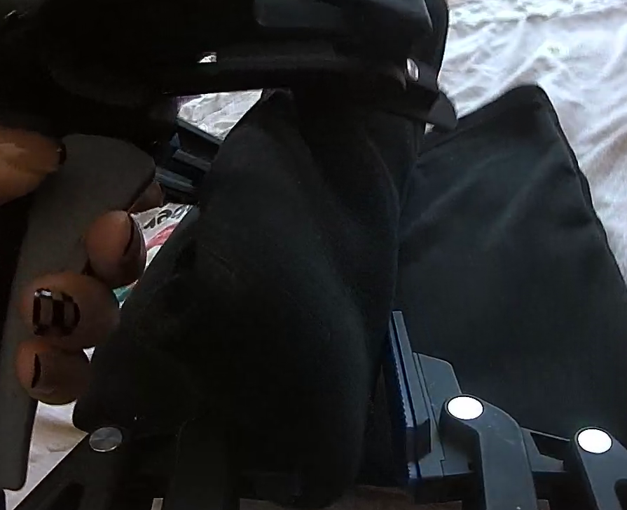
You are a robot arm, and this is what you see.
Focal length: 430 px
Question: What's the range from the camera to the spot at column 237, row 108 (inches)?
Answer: Looks like 21.0 inches.

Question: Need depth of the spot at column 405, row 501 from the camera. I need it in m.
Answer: The depth is 0.110 metres.

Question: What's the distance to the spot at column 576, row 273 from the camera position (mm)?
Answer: Roughly 132 millimetres from the viewpoint.

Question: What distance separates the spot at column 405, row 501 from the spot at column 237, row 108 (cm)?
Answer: Roughly 51.3 centimetres in a straight line.

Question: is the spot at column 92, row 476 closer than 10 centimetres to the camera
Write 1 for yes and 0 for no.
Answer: 1

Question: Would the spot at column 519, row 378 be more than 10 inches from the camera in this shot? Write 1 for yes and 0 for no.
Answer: 0

